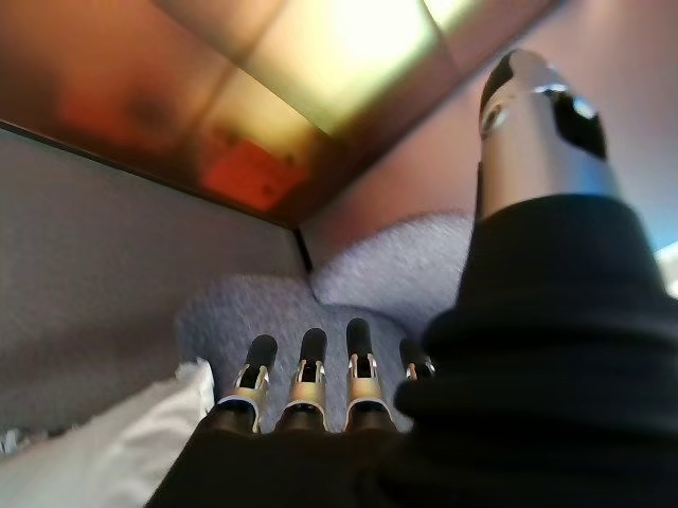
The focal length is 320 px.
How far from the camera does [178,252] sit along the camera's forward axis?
36.09 inches

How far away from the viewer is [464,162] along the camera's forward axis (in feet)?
3.41

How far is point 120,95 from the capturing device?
799mm

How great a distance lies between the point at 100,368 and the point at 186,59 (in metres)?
0.71

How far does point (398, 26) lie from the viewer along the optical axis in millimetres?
870

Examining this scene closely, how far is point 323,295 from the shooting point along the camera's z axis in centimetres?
59.3

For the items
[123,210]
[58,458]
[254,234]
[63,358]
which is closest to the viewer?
[58,458]

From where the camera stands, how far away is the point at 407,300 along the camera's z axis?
706 millimetres

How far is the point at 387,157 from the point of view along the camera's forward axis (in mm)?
1218

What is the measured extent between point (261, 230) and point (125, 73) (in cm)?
62.1

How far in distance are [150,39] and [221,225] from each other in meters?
0.53

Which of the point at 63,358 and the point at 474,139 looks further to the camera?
the point at 474,139

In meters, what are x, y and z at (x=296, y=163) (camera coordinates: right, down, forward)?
(-0.126, -0.330, 1.146)

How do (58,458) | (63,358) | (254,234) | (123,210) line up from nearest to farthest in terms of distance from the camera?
(58,458) < (63,358) < (123,210) < (254,234)

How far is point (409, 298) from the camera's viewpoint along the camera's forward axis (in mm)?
705

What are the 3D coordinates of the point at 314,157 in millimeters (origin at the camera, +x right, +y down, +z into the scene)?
(-63, -352, 1146)

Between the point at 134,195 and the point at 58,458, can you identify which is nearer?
the point at 58,458

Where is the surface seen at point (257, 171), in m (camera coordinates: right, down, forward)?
(-0.257, -0.294, 1.126)

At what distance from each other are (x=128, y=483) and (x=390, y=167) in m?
1.13

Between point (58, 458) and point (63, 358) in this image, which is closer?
point (58, 458)

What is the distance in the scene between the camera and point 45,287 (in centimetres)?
63.9

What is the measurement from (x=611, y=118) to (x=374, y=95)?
2.065ft

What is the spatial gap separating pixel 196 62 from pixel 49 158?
0.42 meters
